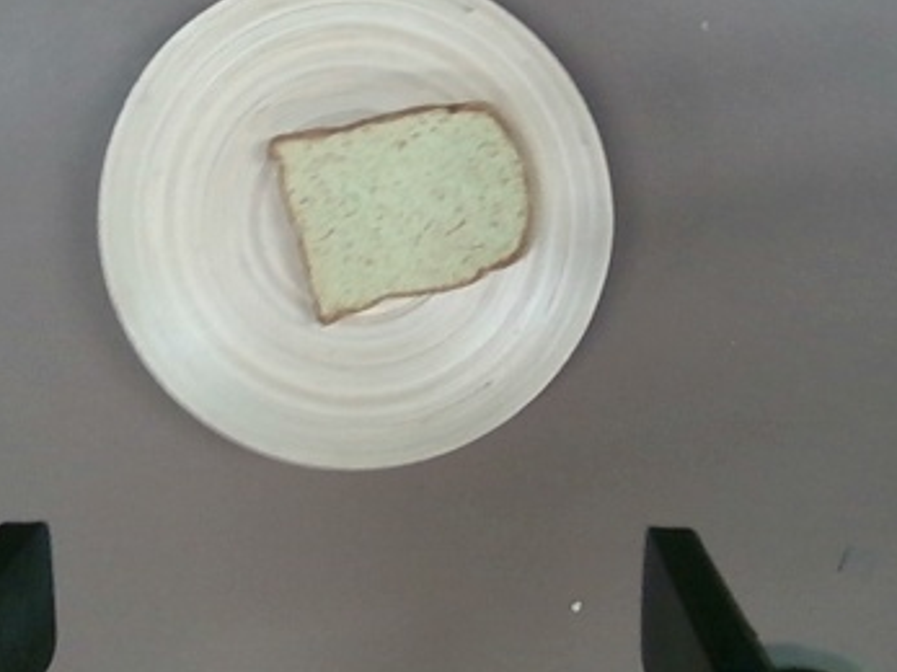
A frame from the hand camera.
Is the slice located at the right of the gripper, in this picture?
yes
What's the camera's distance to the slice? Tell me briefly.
59.6 cm, roughly.
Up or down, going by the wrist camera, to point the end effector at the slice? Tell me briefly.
The answer is up.
